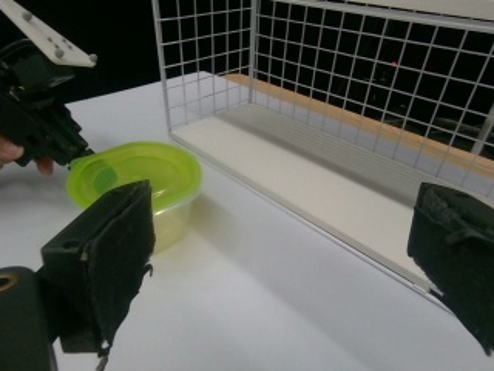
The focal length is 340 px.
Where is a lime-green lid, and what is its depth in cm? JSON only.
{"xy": [156, 161], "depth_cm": 33.2}
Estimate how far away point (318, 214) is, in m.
0.318
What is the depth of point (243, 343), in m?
0.224
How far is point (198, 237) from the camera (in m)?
0.306
